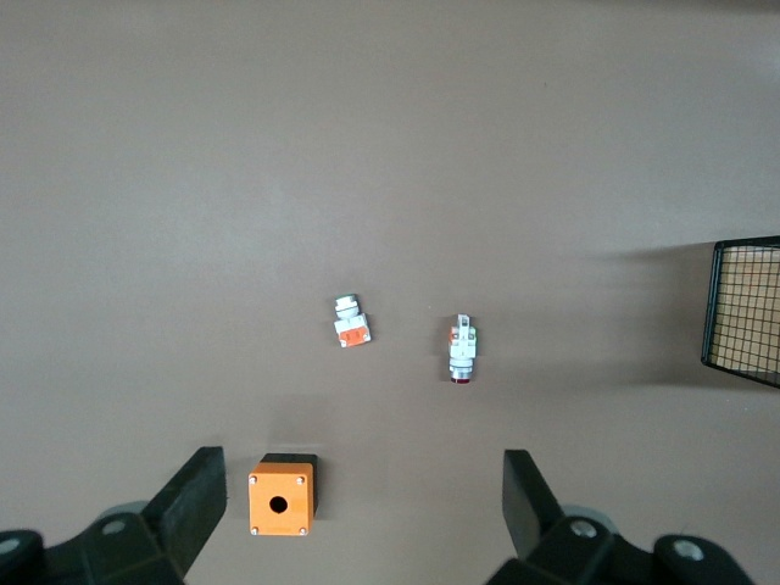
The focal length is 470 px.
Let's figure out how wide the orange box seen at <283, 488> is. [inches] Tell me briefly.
3.2 inches or so.
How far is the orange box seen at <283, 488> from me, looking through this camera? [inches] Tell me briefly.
Estimated at 22.3 inches.
